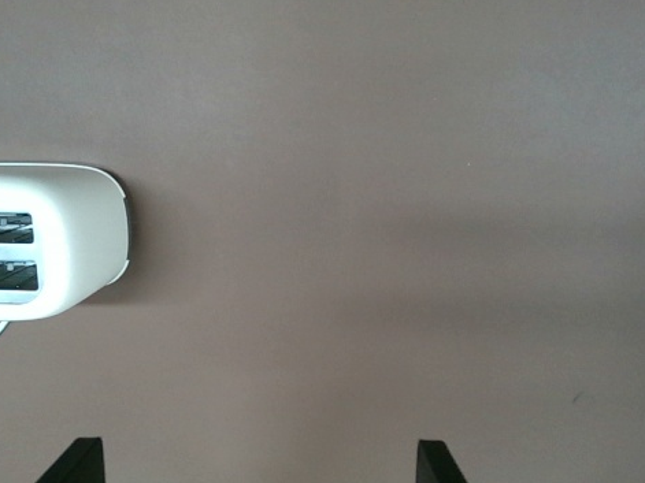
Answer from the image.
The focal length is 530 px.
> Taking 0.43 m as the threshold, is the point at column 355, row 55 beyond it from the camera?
Yes
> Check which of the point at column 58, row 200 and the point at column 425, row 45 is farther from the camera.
The point at column 425, row 45
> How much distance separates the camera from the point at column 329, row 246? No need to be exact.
0.60 m
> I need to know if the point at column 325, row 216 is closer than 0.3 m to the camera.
No
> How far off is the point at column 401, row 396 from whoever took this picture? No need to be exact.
0.64 m
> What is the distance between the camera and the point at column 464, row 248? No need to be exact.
0.61 m
